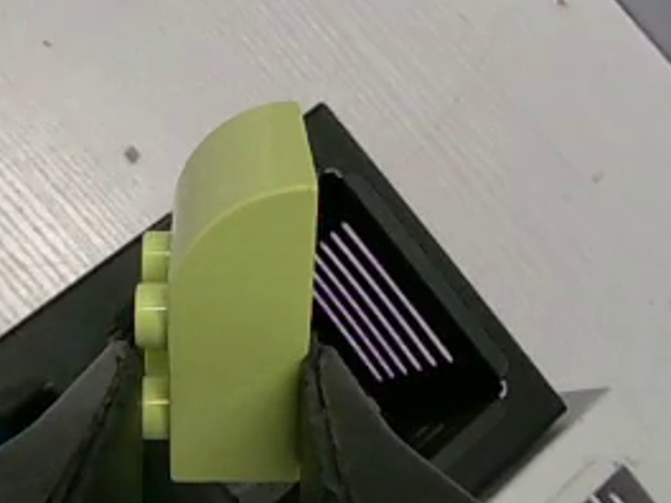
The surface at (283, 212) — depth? 13.3 cm
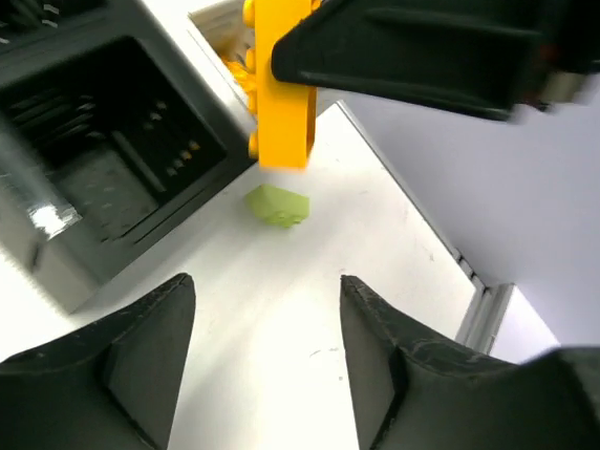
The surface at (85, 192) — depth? 26.8 cm
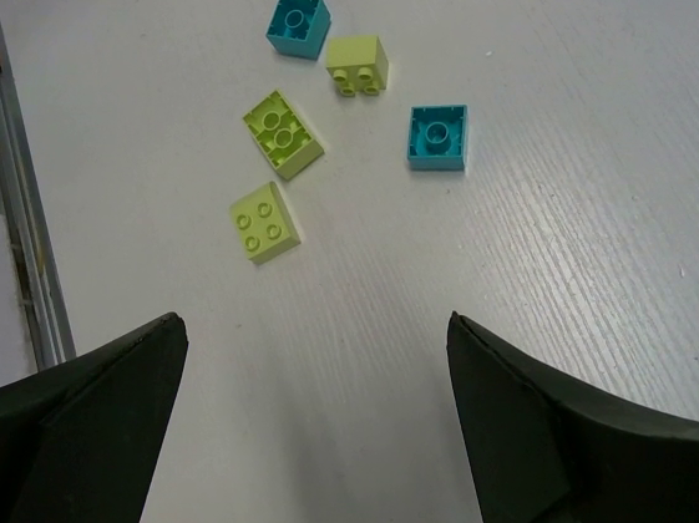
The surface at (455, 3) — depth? 31.5 cm
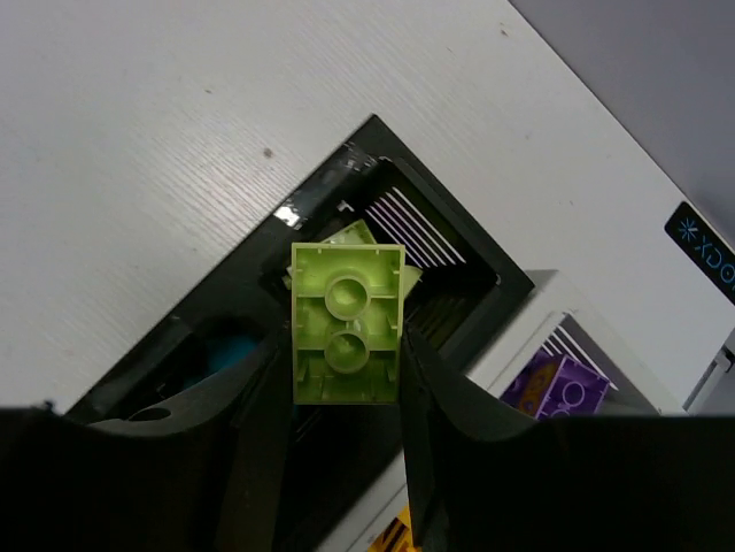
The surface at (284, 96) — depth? 31.0 cm
